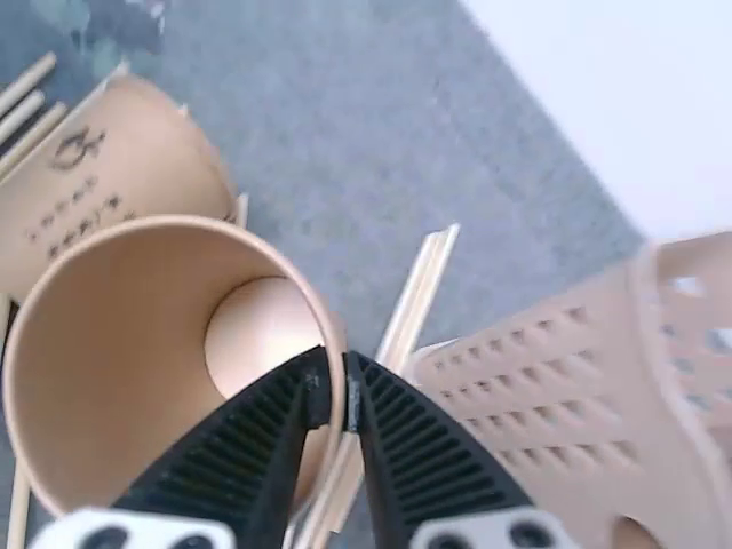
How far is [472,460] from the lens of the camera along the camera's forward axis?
93mm

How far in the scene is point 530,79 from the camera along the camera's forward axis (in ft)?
1.390

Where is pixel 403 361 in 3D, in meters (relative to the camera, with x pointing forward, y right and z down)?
(0.284, 0.014, 0.048)

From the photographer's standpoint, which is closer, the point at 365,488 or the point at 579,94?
the point at 365,488

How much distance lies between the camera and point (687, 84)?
0.352m

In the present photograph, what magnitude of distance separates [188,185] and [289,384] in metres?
0.122

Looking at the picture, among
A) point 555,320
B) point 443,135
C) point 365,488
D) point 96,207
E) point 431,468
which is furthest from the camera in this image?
point 443,135

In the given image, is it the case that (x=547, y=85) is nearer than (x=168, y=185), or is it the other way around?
(x=168, y=185)

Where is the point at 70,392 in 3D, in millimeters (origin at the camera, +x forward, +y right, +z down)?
(146, -87, 33)

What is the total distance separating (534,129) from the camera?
412 millimetres

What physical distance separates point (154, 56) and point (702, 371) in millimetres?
313

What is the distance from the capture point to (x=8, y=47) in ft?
0.843

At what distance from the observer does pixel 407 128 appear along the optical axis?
35.2 cm

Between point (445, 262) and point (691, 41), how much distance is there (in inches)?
8.58

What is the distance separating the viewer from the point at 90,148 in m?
0.188

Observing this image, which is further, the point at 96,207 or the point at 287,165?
the point at 287,165

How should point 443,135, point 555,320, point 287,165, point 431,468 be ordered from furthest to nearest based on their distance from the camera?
point 443,135 → point 287,165 → point 555,320 → point 431,468

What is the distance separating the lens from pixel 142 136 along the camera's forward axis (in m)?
0.193

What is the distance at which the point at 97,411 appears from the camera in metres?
0.154

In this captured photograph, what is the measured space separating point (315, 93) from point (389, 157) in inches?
2.43

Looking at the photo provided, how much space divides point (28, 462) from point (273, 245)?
0.169 metres

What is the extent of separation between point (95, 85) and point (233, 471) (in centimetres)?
25.6

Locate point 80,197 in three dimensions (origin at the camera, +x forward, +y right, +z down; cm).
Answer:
(18.4, -10.6, -2.8)
